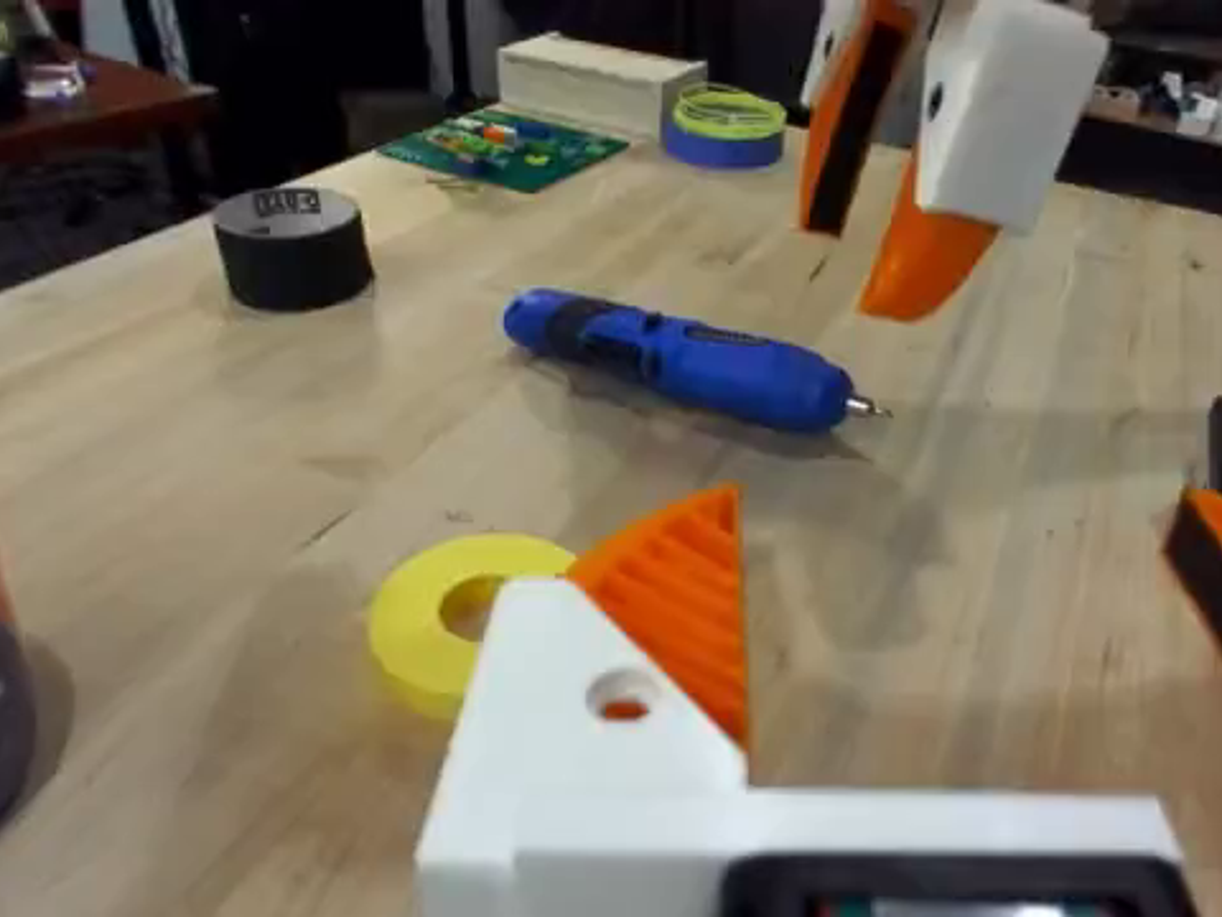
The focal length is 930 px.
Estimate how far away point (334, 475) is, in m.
0.45
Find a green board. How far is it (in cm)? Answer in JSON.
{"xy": [500, 149], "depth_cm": 82.6}
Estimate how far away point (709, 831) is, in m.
0.10
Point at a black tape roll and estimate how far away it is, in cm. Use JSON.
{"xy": [294, 245], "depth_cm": 55.0}
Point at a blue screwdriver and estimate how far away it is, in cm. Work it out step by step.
Position in the image: (675, 360)
Edge pixels: (506, 316), (879, 410)
Size in the image = sqrt((879 - 506)^2 + (410 - 316)^2) = 385 px
True size ≈ 21.9 cm
Distance from the camera = focal length * true size / size in the image = 930 * 21.9 / 385 = 52.9 cm
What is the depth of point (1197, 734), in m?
0.36
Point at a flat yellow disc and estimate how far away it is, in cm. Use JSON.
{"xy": [456, 612], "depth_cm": 37.4}
